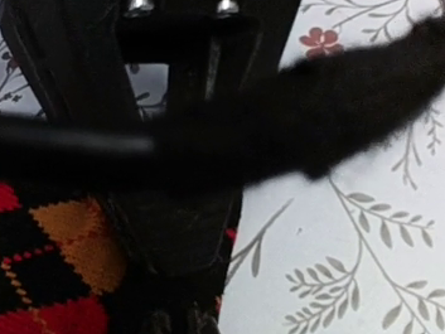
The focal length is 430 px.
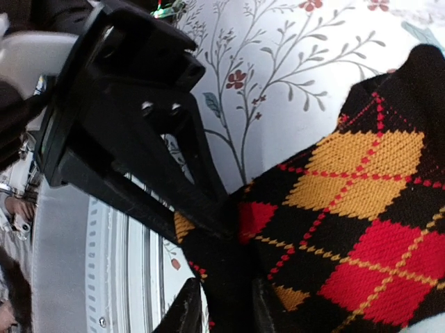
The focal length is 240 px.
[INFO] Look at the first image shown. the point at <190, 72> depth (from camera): 0.113m
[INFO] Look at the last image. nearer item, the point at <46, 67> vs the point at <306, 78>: the point at <46, 67>
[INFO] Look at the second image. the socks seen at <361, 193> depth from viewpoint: 0.072m
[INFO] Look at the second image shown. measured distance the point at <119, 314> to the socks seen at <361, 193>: 0.190m
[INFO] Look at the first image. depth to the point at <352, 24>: 0.173m
